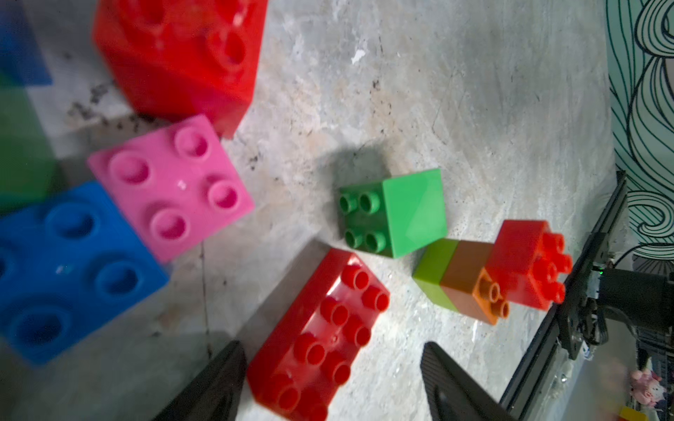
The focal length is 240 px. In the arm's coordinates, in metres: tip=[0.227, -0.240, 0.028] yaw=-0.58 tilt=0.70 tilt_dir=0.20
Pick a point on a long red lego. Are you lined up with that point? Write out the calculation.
Long red lego: pixel (300, 366)
Going straight down, the gripper lands at: (328, 343)
Offset right in the image ≈ -0.012 m
Offset up in the image ≈ -0.005 m
Image right, in the arm's axes = (cos(yaw), sin(yaw)) = (cos(-0.58), sin(-0.58)) = (0.836, -0.548)
Image up, in the arm's axes = (-sin(yaw), cos(yaw)) = (0.548, 0.836)
Move = offset right × image right + offset up × image up = -0.012 × (0.836, -0.548) + (-0.005) × (0.548, 0.836) = (-0.013, 0.002) m
Target = tip + move = (0.227, -0.240) + (-0.013, 0.002) = (0.214, -0.238) m
Distance to move = √((-0.013)² + 0.002²) = 0.013 m
Lined up (within 0.02 m)? 0.013 < 0.02, so yes
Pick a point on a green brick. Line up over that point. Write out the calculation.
Green brick: pixel (394, 209)
Going straight down, the gripper lands at: (328, 343)
Offset right in the image ≈ 0.026 m
Offset up in the image ≈ 0.053 m
Image right, in the arm's axes = (cos(yaw), sin(yaw)) = (cos(-0.58), sin(-0.58)) = (0.836, -0.548)
Image up, in the arm's axes = (-sin(yaw), cos(yaw)) = (0.548, 0.836)
Move = offset right × image right + offset up × image up = 0.026 × (0.836, -0.548) + 0.053 × (0.548, 0.836) = (0.051, 0.030) m
Target = tip + move = (0.227, -0.240) + (0.051, 0.030) = (0.278, -0.210) m
Distance to move = √(0.051² + 0.030²) = 0.059 m
Lined up before moving (within 0.02 m)? 0.059 ≥ 0.02, so no
